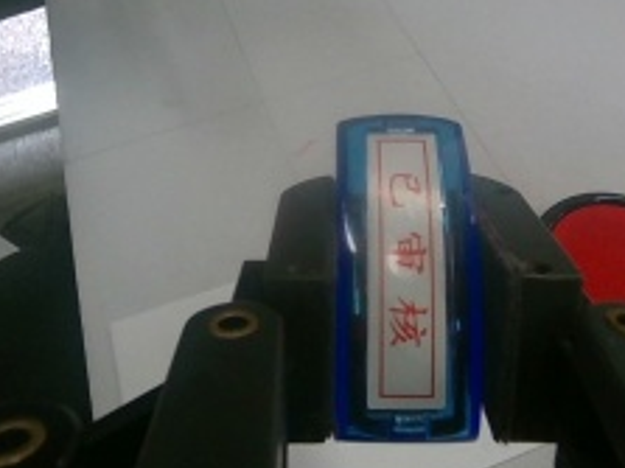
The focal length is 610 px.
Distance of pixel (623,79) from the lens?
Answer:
30.8 cm
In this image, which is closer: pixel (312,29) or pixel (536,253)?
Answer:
Pixel (536,253)
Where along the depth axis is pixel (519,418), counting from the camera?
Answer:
7.7 cm
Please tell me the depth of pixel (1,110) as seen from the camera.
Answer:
135.1 cm
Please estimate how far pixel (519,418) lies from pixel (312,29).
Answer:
31.3 cm
